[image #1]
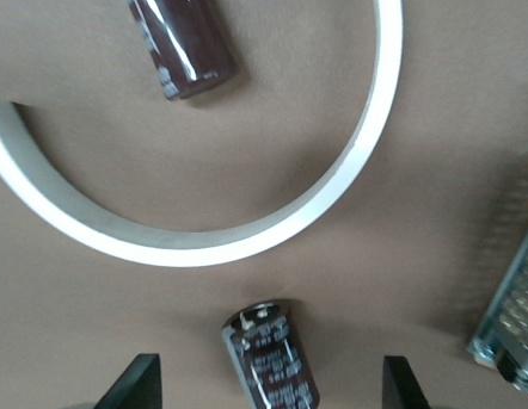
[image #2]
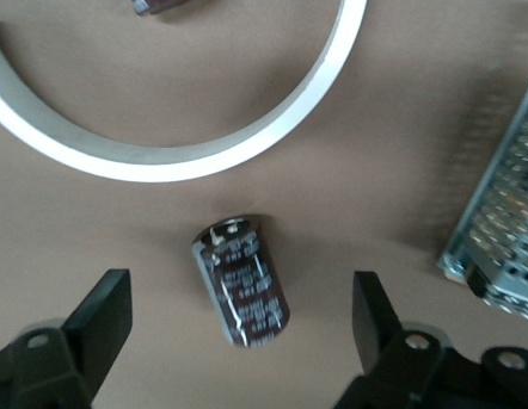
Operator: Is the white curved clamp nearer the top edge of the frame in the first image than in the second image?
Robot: no
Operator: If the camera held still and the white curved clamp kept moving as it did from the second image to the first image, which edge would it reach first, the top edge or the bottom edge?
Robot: the bottom edge
